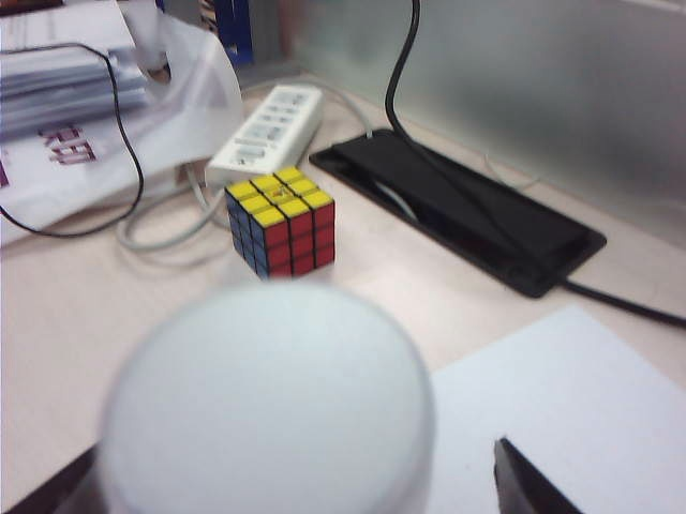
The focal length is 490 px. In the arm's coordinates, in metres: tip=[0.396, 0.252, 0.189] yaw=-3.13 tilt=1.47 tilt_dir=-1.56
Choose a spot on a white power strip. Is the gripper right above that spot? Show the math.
White power strip: at (270, 144)
Where the gripper would land: (303, 444)
Error right in the picture ≈ -0.065 m
Error up in the picture ≈ 0.346 m
Picture right, in the arm's axes = (cos(yaw), sin(yaw)) = (cos(-3.13), sin(-3.13)) = (-1.000, -0.012)
Picture up, in the arm's axes = (-sin(yaw), cos(yaw)) = (0.012, -1.000)
Move = error right × picture right + error up × picture up = -0.065 × (-1.000, -0.012) + 0.346 × (0.012, -1.000) = (0.069, -0.345) m
New position = tip + move = (0.396, 0.252) + (0.069, -0.345) = (0.465, -0.093) m
Length of the move = √(0.069² + (-0.345)²) = 0.352 m
Lined up (within 0.02 m)? 0.352 ≥ 0.02, so no
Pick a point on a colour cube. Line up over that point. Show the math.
Colour cube: at (282, 214)
Where the gripper would land: (303, 444)
Error right in the picture ≈ -0.037 m
Error up in the picture ≈ 0.219 m
Picture right, in the arm's axes = (cos(yaw), sin(yaw)) = (cos(-3.13), sin(-3.13)) = (-1.000, -0.012)
Picture up, in the arm's axes = (-sin(yaw), cos(yaw)) = (0.012, -1.000)
Move = error right × picture right + error up × picture up = -0.037 × (-1.000, -0.012) + 0.219 × (0.012, -1.000) = (0.040, -0.219) m
New position = tip + move = (0.396, 0.252) + (0.040, -0.219) = (0.436, 0.033) m
Length of the move = √(0.040² + (-0.219)²) = 0.223 m
Already lined up (within 0.02 m)? 0.223 ≥ 0.02, so no
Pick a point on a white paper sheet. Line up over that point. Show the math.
White paper sheet: at (582, 406)
Where the gripper would land: (303, 444)
Error right in the picture ≈ 0.145 m
Error up in the picture ≈ 0.121 m
Picture right, in the arm's axes = (cos(yaw), sin(yaw)) = (cos(-3.13), sin(-3.13)) = (-1.000, -0.012)
Picture up, in the arm's axes = (-sin(yaw), cos(yaw)) = (0.012, -1.000)
Move = error right × picture right + error up × picture up = 0.145 × (-1.000, -0.012) + 0.121 × (0.012, -1.000) = (-0.144, -0.123) m
New position = tip + move = (0.396, 0.252) + (-0.144, -0.123) = (0.252, 0.129) m
Length of the move = √((-0.144)² + (-0.123)²) = 0.189 m
Already lined up (within 0.02 m)? 0.189 ≥ 0.02, so no
